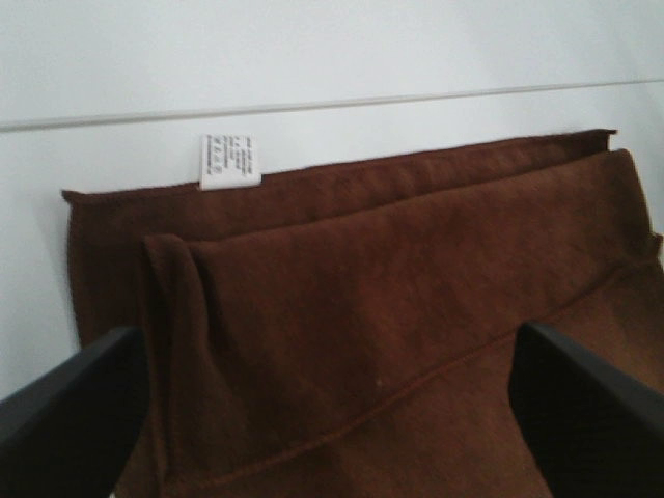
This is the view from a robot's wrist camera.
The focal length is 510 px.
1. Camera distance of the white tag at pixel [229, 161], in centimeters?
roughly 24.2 centimeters
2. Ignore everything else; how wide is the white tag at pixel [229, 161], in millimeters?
roughly 26 millimeters
